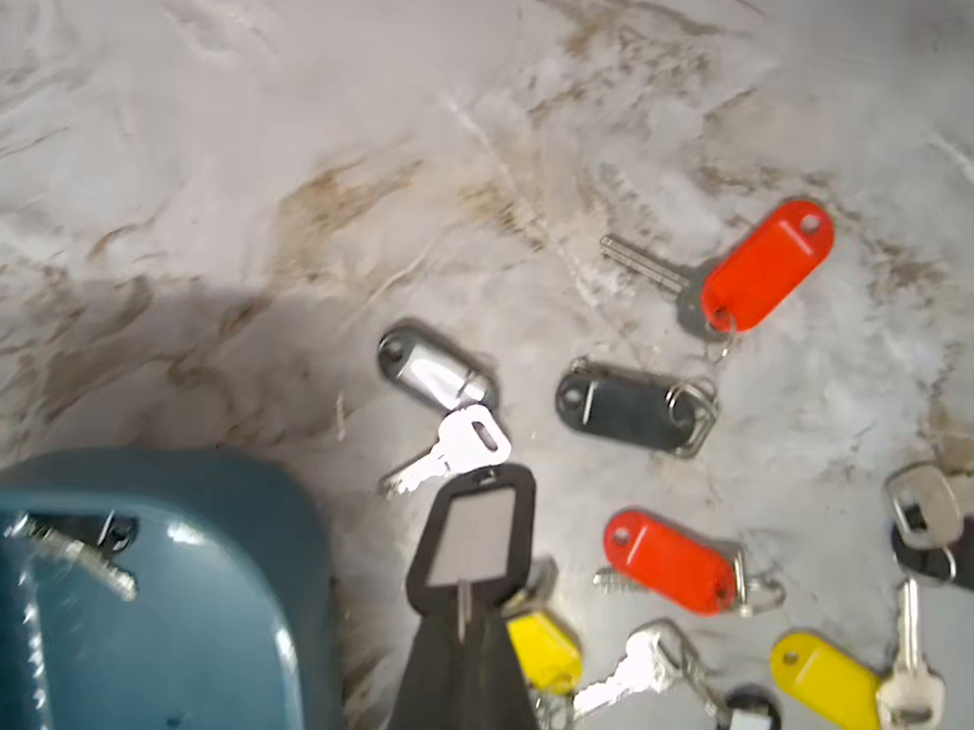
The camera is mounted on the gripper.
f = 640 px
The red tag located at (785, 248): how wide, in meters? about 0.022 m
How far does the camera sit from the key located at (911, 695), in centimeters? about 22.8 cm
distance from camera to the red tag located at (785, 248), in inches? about 8.4 in
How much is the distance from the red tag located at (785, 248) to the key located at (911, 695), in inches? about 6.2 in
